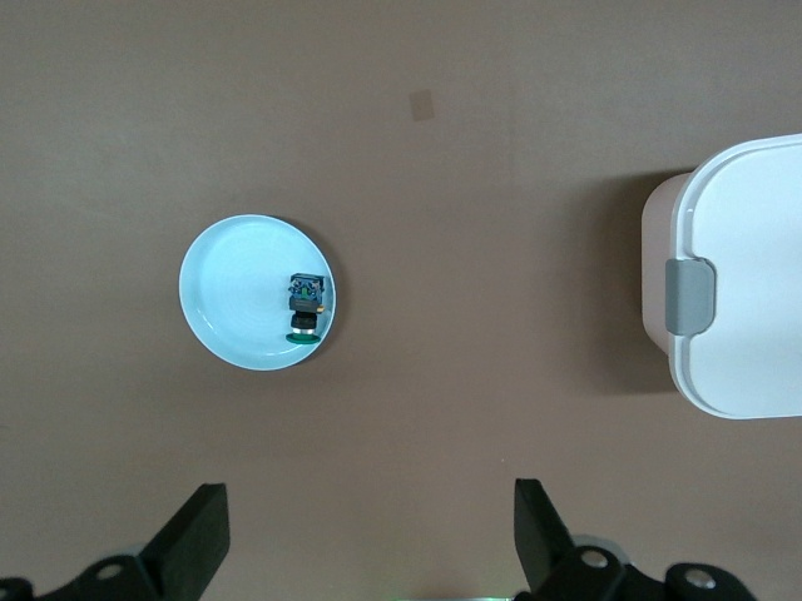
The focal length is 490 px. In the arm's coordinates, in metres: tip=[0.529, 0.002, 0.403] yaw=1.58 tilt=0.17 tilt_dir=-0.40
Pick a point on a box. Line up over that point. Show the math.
Box: pixel (746, 276)
Going straight down, the gripper lands at: (420, 272)
Gap right in the image ~ 0.272 m
Gap up in the image ~ 0.022 m
Image right, in the arm's axes = (cos(yaw), sin(yaw)) = (cos(1.58), sin(1.58)) = (-0.009, 1.000)
Image up, in the arm's axes = (-sin(yaw), cos(yaw)) = (-1.000, -0.009)
Move = gap right * image right + gap up * image up = 0.272 * (-0.009, 1.000) + 0.022 * (-1.000, -0.009) = (-0.024, 0.272) m
Target = tip + move = (0.529, 0.002) + (-0.024, 0.272) = (0.505, 0.274) m
Distance to move = sqrt((-0.024)**2 + 0.272**2) = 0.273 m
Lined up before the move (within 0.02 m)? 0.273 >= 0.02, so no
